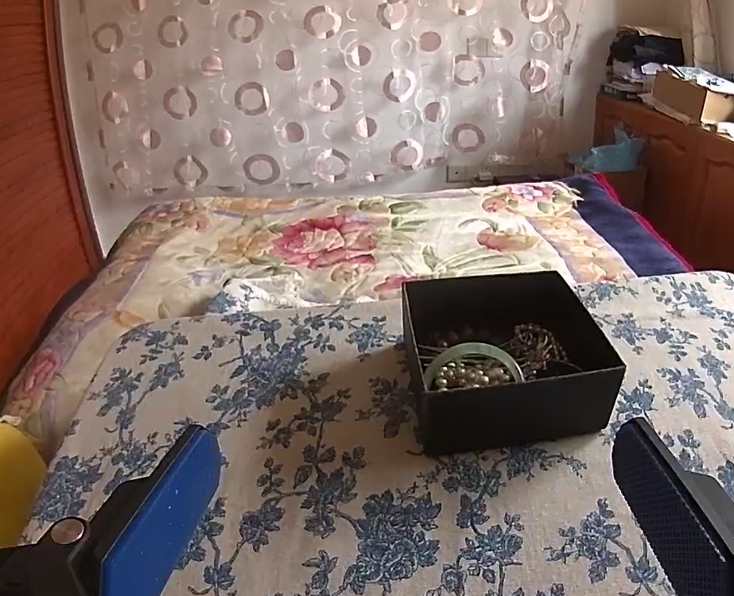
**Question:** So how far away from us is pixel (452, 301) in this picture?
A) 0.177 m
B) 0.038 m
C) 0.381 m
D) 0.082 m
**Answer:** C

**Question:** Say how far pixel (590, 426) is from pixel (358, 142).
A) 8.543 m
B) 17.699 m
C) 4.124 m
D) 1.991 m
**Answer:** D

**Question:** Tell me if pixel (141, 201) is beyond 4 m from the camera.
A) No
B) Yes
**Answer:** A

**Question:** Is pixel (590, 426) less than 0.6 m from the camera?
A) Yes
B) No
**Answer:** A

**Question:** Please report the distance between the lens and pixel (234, 377).
A) 0.533 m
B) 0.380 m
C) 0.748 m
D) 1.050 m
**Answer:** B

**Question:** Looking from the camera, how much further away is pixel (624, 221) than pixel (688, 514)?
A) 3.947 m
B) 0.642 m
C) 2.154 m
D) 1.176 m
**Answer:** D

